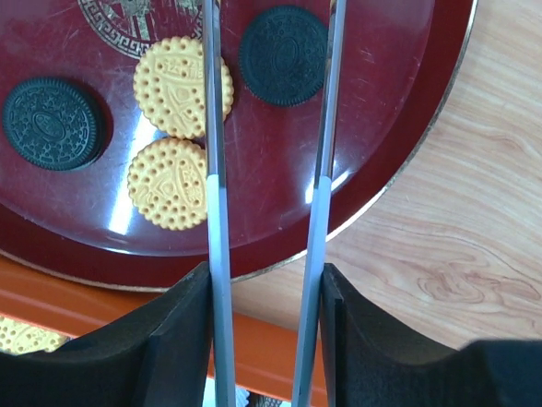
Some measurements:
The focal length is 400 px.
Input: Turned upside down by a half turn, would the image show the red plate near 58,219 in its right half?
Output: yes
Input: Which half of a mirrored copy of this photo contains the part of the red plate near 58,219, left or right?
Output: right
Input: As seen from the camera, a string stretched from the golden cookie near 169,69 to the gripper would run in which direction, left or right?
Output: right
